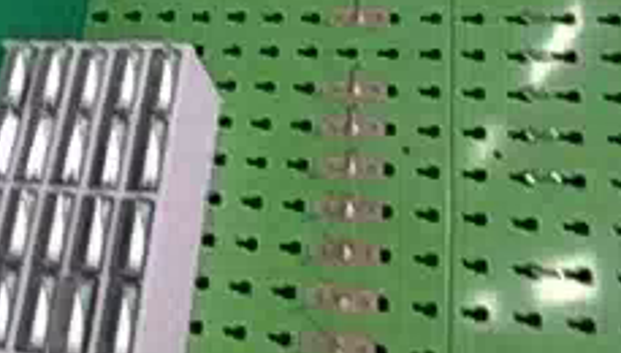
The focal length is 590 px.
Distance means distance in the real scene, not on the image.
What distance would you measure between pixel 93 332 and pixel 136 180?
0.481 ft

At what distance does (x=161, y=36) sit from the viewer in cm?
77.3

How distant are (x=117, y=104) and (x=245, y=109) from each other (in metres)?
0.196

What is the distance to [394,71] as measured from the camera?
734mm

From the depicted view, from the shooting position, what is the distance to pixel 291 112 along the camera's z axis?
2.393 ft

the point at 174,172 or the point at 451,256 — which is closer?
the point at 174,172

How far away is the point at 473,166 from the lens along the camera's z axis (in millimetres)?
695

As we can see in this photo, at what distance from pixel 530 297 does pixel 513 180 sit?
129 millimetres

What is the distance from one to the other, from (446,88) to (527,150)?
0.113m

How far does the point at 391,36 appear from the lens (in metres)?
0.747

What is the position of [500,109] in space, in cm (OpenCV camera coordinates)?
(21.5, -7.8, 71.1)

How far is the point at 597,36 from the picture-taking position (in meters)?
0.726

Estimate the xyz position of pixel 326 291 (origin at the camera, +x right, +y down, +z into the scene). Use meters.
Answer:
(0.015, 0.126, 0.669)

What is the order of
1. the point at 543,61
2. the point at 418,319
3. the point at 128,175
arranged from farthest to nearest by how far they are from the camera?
the point at 543,61
the point at 418,319
the point at 128,175

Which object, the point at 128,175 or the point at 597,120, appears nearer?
the point at 128,175

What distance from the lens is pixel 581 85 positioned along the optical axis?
0.711m

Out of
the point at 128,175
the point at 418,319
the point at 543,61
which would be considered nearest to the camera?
the point at 128,175

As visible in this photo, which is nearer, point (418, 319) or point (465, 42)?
point (418, 319)

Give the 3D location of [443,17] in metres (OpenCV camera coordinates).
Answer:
(0.162, -0.199, 0.748)

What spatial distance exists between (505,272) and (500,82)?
21.9cm

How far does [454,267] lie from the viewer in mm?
667

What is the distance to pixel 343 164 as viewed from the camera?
70.6 cm

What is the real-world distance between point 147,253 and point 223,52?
0.330 metres
